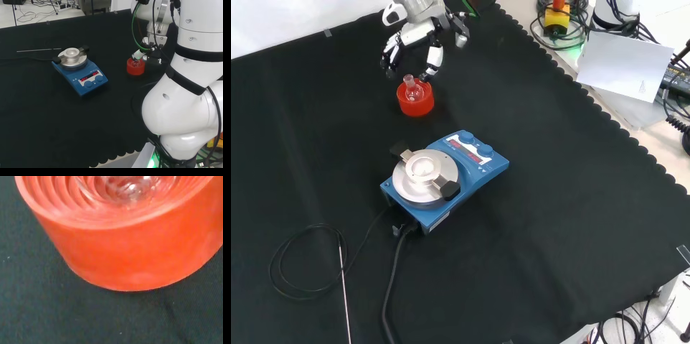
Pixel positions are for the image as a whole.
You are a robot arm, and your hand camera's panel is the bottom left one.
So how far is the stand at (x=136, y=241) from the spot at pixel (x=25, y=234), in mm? 90 millimeters
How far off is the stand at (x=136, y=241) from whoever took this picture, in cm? 15.4 centimeters
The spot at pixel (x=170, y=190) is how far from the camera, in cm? 16.5 centimeters
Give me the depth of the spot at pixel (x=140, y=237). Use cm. 15.3 centimeters
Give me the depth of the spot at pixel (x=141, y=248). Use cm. 15.9 centimeters
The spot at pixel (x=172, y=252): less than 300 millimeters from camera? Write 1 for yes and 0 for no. 1
